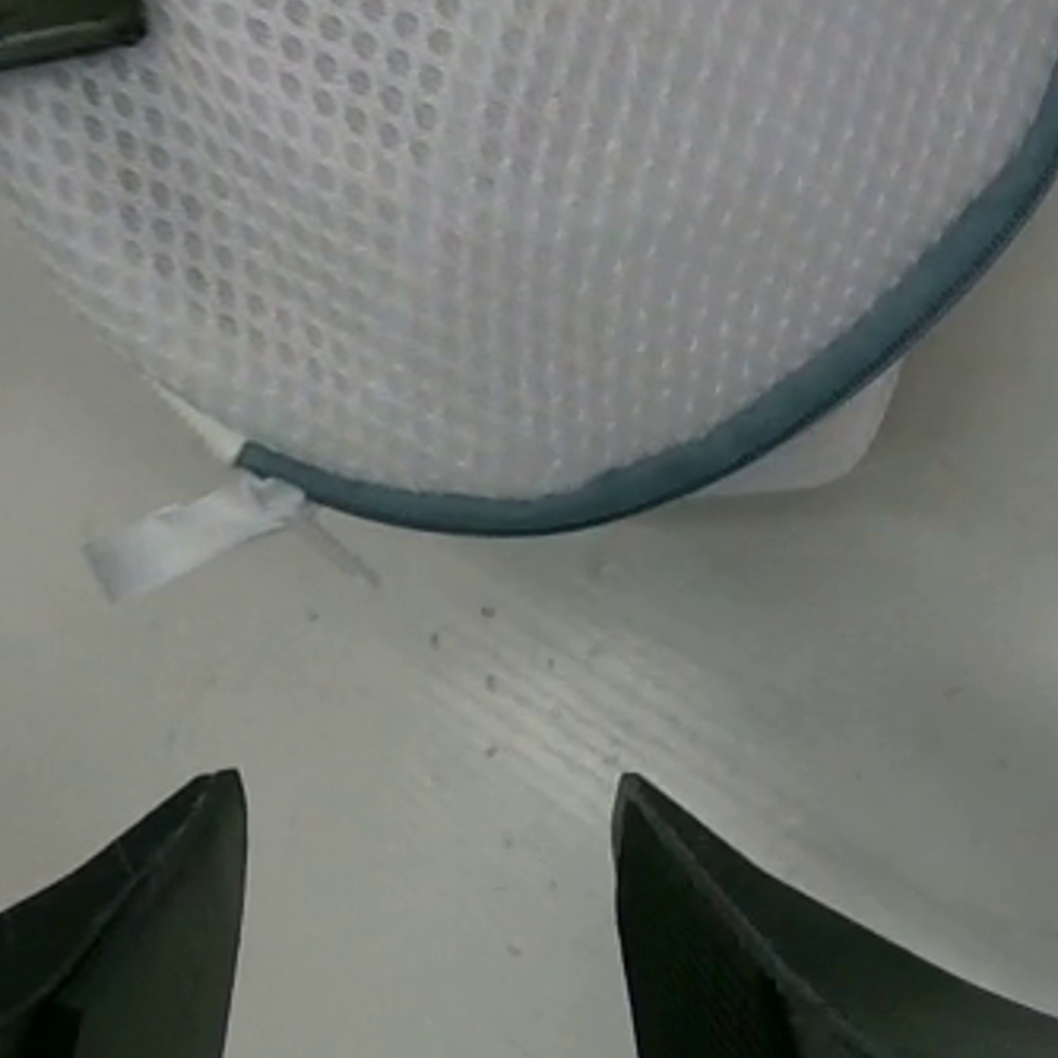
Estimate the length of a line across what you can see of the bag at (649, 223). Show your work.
Physical span: about 12.7 cm
Edges: (23, 223), (1021, 223)
Span in the image = 1021 - 23 = 998 px
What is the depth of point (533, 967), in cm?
27.6
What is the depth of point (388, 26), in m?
0.137
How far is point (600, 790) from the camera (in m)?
0.270
